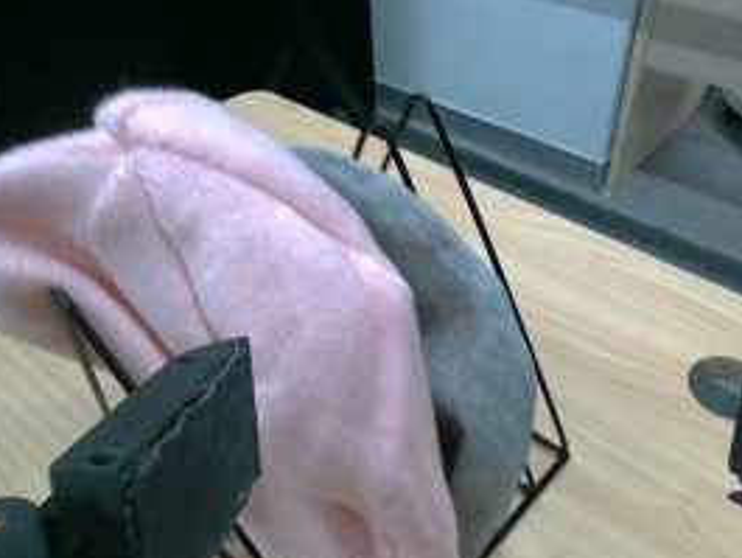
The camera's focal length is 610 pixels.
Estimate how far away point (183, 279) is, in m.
0.16
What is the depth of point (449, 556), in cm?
21.3
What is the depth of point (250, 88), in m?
1.60
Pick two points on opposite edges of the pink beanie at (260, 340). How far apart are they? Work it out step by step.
Physical size ≈ 15.6 cm
Edge pixels: (31, 143), (450, 503)
Apparent size = √((450 - 31)² + (503 - 143)²) = 552 px
